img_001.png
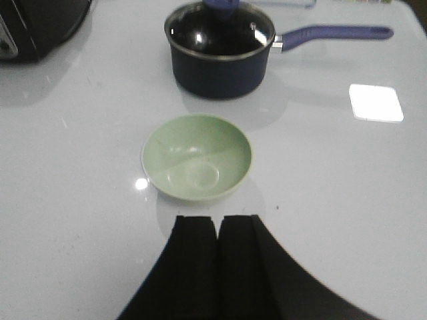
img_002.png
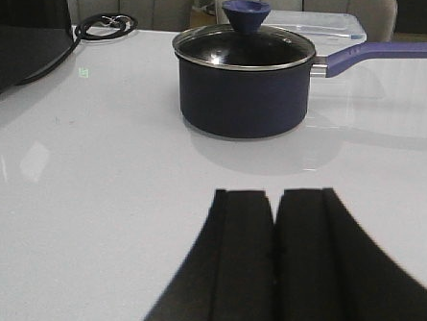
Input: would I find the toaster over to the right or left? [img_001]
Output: left
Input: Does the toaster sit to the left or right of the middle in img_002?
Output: left
